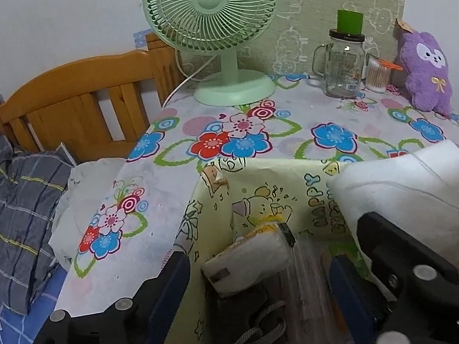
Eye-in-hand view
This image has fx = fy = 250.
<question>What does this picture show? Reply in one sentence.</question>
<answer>A robot gripper is in front of a table with a flowered cloth, which holds a pale green fan, a glass jar with a handle, a purple plush toy and an open yellow container of items, with a bed to the left.</answer>
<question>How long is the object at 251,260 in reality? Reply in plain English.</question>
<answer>6 cm or so.</answer>
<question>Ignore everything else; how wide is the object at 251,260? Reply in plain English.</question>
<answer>Something like 3 cm.</answer>
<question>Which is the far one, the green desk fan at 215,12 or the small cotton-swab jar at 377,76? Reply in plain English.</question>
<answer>Farther: the small cotton-swab jar</answer>
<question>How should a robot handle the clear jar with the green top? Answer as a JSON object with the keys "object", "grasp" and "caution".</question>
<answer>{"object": "clear jar with green top", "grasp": "grip around the body or by the side handle, keeping it upright", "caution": "use gentle force, as it looks like glass and could break"}</answer>
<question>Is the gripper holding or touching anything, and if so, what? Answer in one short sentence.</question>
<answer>The gripper doesn't appear to be holding anything, as nothing is visible between its fingers except the container's contents beyond.</answer>
